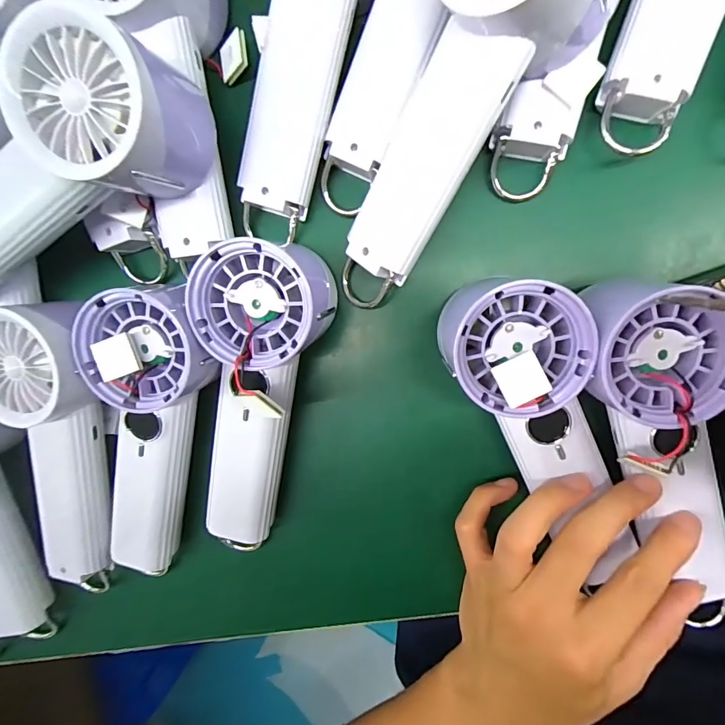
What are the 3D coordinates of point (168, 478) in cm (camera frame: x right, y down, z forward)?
(-11.4, 6.8, 24.4)

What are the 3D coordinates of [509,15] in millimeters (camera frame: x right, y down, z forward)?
(58, -137, 163)

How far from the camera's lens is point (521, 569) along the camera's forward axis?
0.21 metres

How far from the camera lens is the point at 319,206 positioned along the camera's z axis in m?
0.25

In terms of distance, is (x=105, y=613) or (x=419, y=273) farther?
(x=105, y=613)

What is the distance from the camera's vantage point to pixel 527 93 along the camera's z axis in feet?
0.68

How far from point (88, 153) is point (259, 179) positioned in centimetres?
7.9

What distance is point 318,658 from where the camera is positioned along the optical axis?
108.7 centimetres

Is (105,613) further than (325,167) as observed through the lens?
Yes

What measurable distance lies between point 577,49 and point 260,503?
28.2 centimetres

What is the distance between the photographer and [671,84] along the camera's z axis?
7.91 inches

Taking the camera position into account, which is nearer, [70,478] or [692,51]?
[692,51]

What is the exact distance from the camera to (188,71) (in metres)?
0.22

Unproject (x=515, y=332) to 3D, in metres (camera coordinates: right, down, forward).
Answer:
(0.073, -0.014, 0.197)

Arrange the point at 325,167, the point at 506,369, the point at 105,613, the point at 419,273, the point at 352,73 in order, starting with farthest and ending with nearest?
1. the point at 105,613
2. the point at 419,273
3. the point at 325,167
4. the point at 352,73
5. the point at 506,369

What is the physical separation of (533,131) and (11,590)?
467 mm

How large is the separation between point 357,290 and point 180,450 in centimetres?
14.2

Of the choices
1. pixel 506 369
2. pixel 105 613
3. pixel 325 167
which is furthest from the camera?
pixel 105 613

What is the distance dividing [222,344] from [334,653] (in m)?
1.19

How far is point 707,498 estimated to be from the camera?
0.21 m

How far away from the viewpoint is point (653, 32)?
7.87 inches

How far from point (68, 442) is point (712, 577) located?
359 millimetres

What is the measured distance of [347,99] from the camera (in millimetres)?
220
